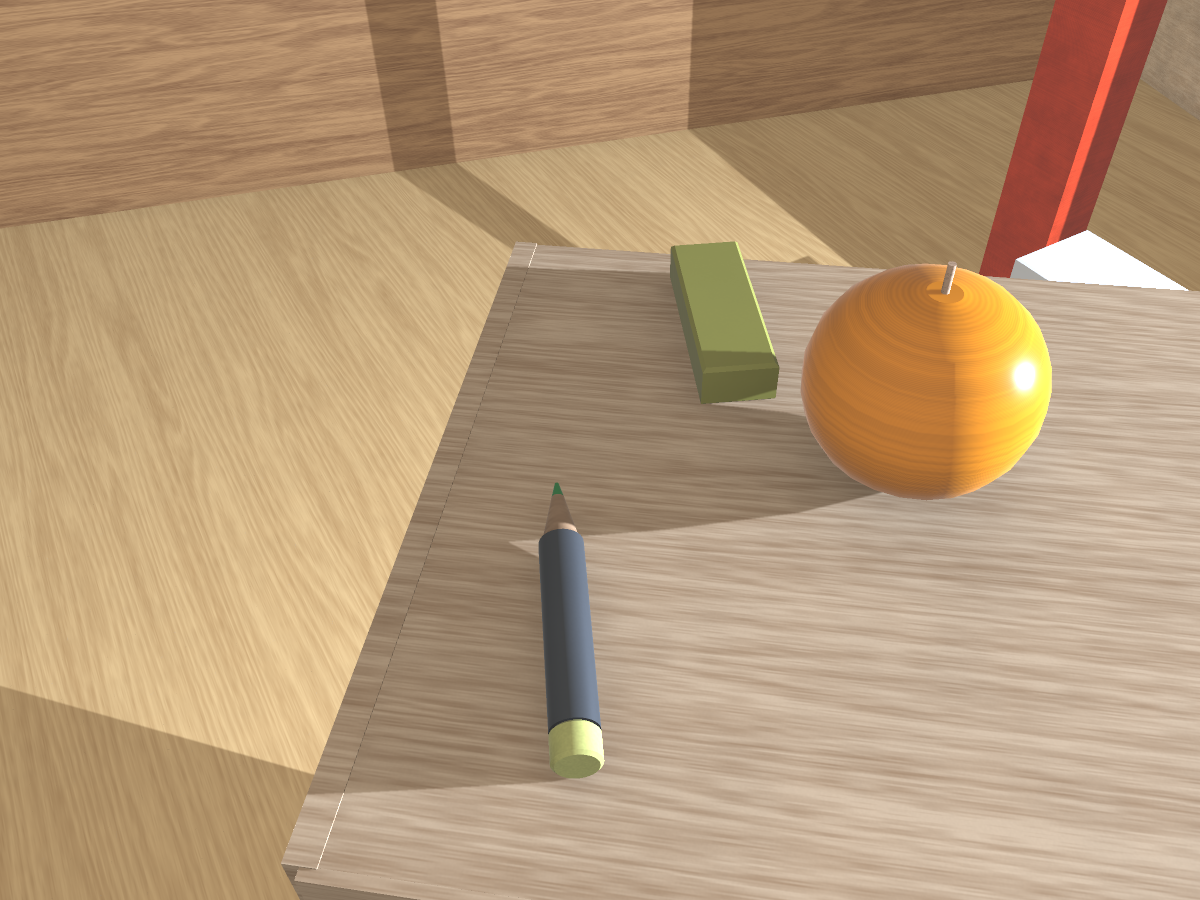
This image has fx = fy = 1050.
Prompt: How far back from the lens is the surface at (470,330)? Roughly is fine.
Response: 2.8 m.

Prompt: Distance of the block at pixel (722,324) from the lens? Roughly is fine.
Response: 0.4 m.

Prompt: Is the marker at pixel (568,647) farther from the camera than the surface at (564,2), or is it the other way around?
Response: The surface at (564,2).

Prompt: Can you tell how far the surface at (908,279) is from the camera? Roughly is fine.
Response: 0.3 m.

